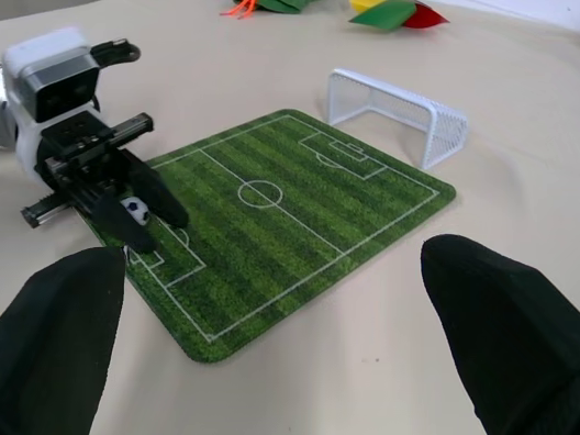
From this vantage point, how far off is the surface at x=469, y=203 (m)? Digits only. -> 0.325
please estimate depth for the surface at x=190, y=219
(Unit: m) Digits only. -> 0.304
Does the surface at x=225, y=186 appear closer to the camera than the surface at x=201, y=133 in this picture? (Y/N) -> Y
Tell me how far into the scene the surface at x=140, y=310 sits, measured from the camera. (Unit: m) Digits only. -> 0.241
